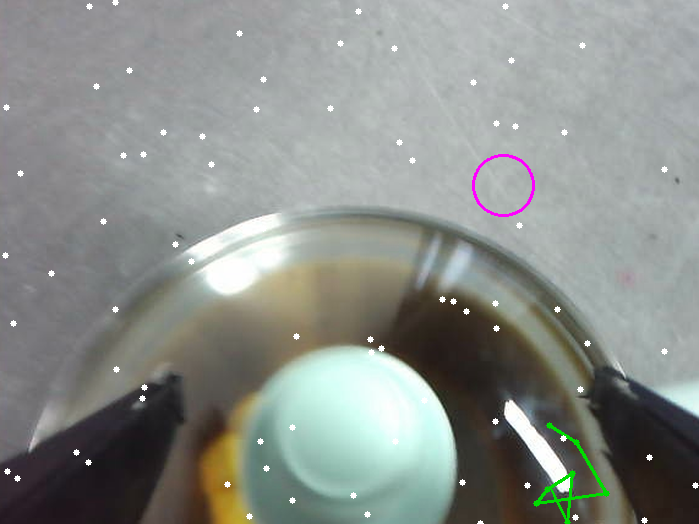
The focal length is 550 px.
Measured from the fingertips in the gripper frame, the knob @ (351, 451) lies 0.01 meters left, 0.00 meters down and 0.02 meters back.
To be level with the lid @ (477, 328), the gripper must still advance 0.04 meters.
